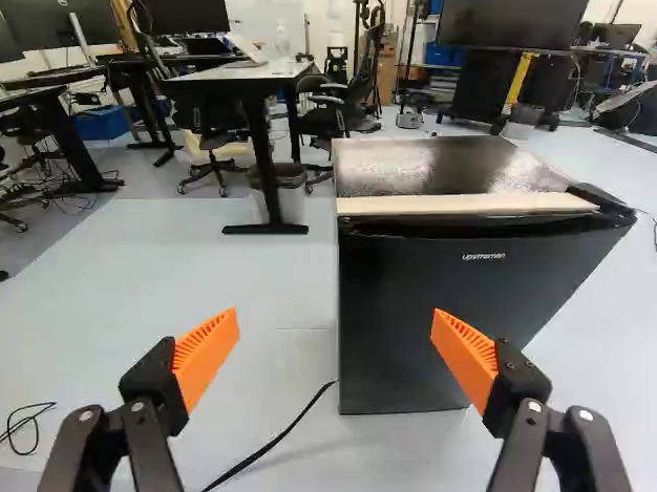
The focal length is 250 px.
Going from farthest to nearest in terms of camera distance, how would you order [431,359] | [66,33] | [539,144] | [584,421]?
[539,144] → [66,33] → [431,359] → [584,421]

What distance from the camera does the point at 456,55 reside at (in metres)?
3.839

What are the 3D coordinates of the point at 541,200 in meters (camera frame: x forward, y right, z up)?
(0.404, 0.352, 0.074)

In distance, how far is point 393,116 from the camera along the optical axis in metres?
4.300

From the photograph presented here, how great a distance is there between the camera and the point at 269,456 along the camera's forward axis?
0.716m

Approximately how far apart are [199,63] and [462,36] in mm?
2819

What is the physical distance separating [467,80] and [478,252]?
4070mm

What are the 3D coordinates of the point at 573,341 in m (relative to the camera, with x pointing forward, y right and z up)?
(0.995, 1.045, -0.407)

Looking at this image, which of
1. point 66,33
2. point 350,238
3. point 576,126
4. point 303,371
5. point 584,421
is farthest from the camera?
point 576,126

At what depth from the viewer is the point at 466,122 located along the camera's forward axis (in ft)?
13.624

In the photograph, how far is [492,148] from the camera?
23.93 inches

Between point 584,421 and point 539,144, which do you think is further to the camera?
point 539,144

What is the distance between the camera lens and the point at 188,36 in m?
1.690

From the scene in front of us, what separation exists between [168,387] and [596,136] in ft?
18.277

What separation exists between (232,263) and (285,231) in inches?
15.31

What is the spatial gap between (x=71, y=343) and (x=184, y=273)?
50.5 centimetres

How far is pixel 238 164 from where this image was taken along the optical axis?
2.478 m

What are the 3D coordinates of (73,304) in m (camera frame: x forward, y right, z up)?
(1.170, -1.189, -0.276)

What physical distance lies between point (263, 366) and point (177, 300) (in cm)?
56.8

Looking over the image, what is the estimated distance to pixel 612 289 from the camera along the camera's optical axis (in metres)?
1.223

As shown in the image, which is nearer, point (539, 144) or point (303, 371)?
point (303, 371)

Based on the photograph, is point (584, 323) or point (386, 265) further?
point (584, 323)

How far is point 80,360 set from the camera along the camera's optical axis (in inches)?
37.56
